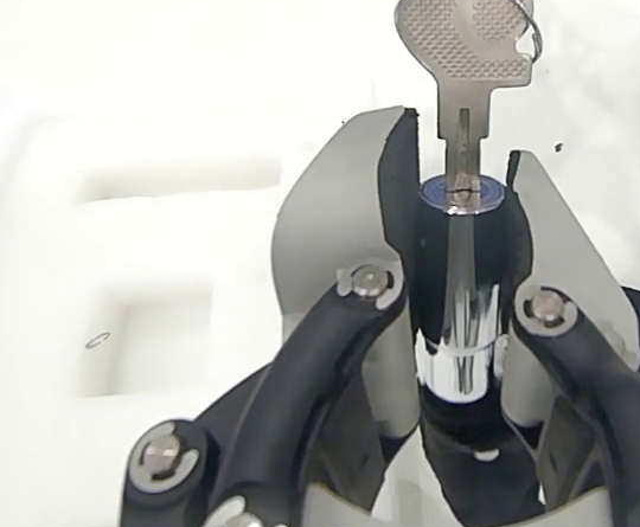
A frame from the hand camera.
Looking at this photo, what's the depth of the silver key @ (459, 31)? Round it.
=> About 9 cm.
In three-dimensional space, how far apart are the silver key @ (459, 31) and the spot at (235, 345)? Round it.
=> About 19 cm.
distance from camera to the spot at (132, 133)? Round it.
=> About 32 cm.
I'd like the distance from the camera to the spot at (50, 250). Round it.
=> About 30 cm.
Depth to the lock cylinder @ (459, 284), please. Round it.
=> About 11 cm.
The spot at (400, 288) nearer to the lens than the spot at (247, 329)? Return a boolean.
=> True
